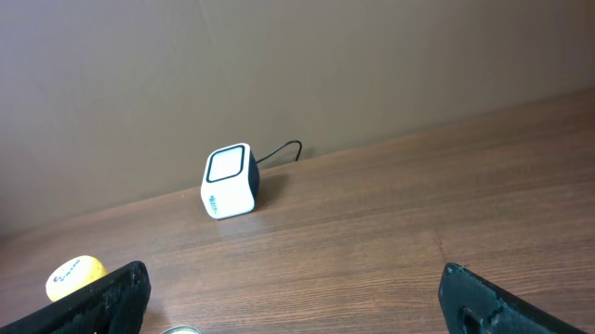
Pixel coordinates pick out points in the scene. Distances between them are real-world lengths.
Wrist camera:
Give me the direct distance from the point at (138, 175) to the point at (33, 56). Round it. Spell it out.
Answer: twelve inches
Depth of the point at (416, 280) from the viewer? Round it. Spell it out.
Answer: twelve inches
The point at (343, 205) or the point at (33, 56): which one is nearer the camera?
Answer: the point at (343, 205)
How far does the point at (343, 205) sit from the point at (442, 21)? Round it. Spell it out.
Answer: fourteen inches
Give me the depth of the point at (138, 175). Round it. Spell it out.
Answer: twenty-eight inches
With the point at (442, 21) as zero, what's the depth of the point at (316, 149)? Round it. Spell it out.
Answer: five inches
What's the straight distance from the point at (416, 280) over to the point at (316, 149)? Round it. Spell it out.
Answer: fifteen inches
depth of the point at (207, 272)
Round it. Spell it out.
Answer: sixteen inches
